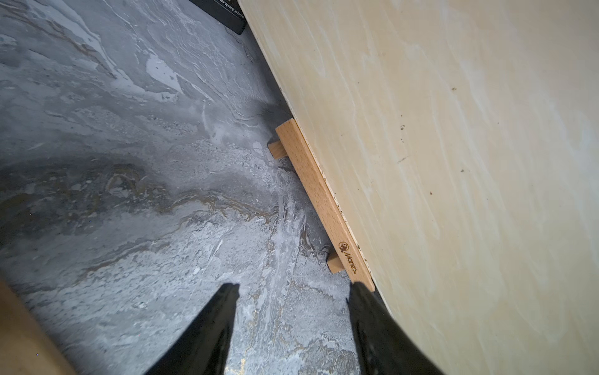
<question>Please estimate how far the board at (441,98) lies ahead of the gripper tips along its pointing axis.</question>
<answer>approximately 0.103 m</answer>
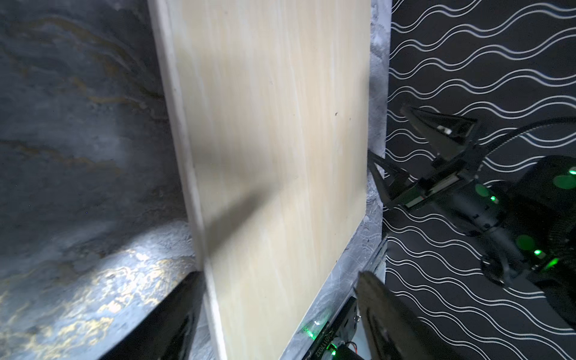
<question>Please estimate how far the board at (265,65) lies ahead of the gripper tips along its pointing axis.</question>
<answer>approximately 0.075 m</answer>
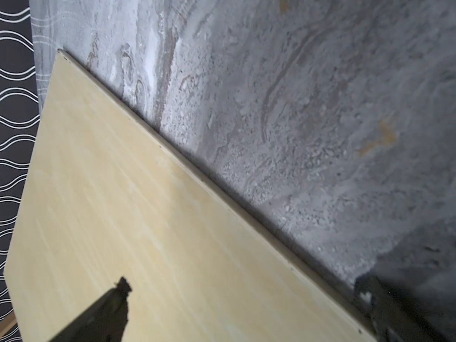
<question>Please estimate how far the pale wooden board at (121,211) lies ahead of the gripper tips along its pointing axis.</question>
<answer>approximately 0.093 m</answer>
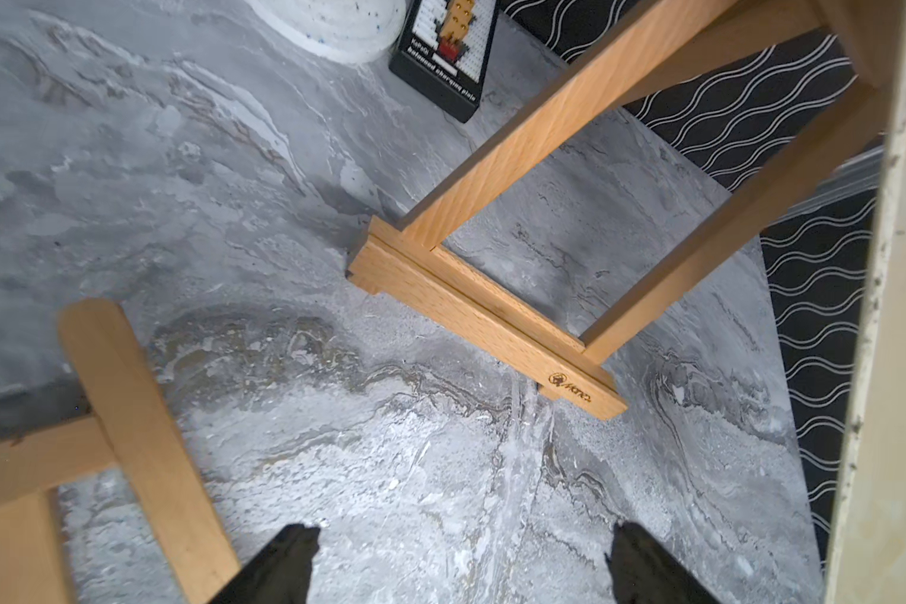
<question>Please estimate how far the wooden strip at (670,16) lies ahead of the gripper tips along its pointing axis.</question>
<answer>approximately 0.112 m</answer>
